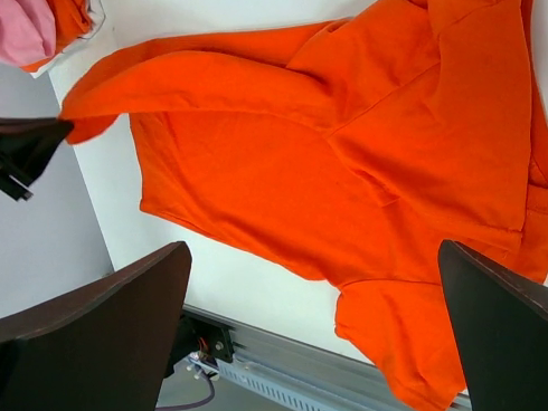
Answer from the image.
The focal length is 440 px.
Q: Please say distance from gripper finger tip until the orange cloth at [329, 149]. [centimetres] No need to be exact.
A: 30 centimetres
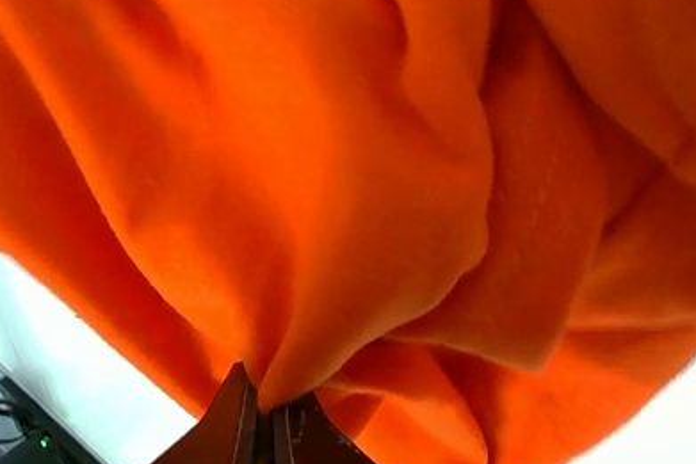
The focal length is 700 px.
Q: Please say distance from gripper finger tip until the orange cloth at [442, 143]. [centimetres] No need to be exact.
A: 7 centimetres
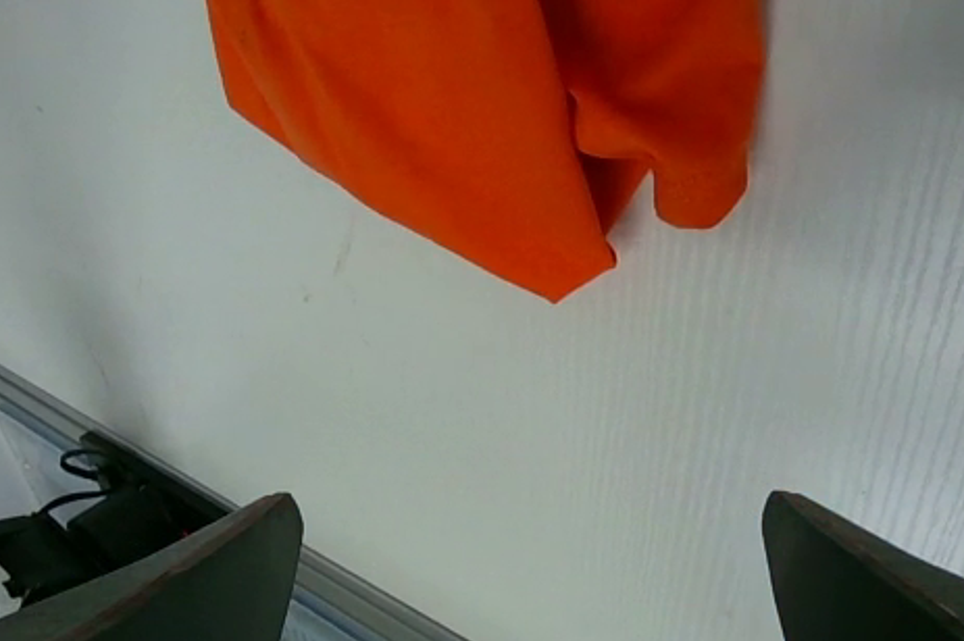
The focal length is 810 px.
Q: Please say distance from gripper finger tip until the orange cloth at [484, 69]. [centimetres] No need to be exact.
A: 14 centimetres
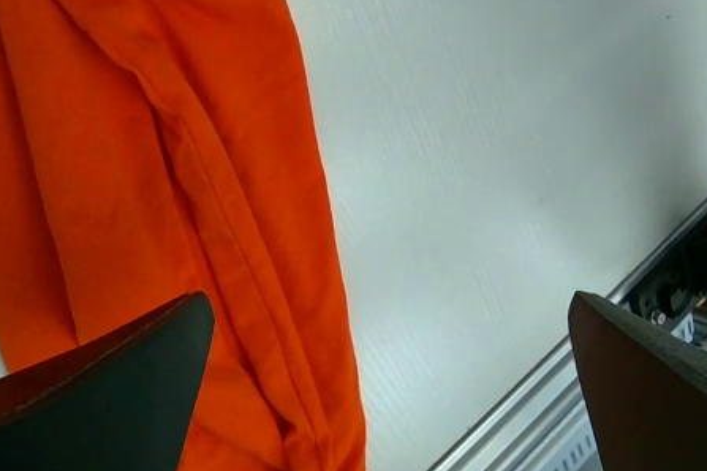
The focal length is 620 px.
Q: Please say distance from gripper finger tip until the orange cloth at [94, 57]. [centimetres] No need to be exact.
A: 19 centimetres
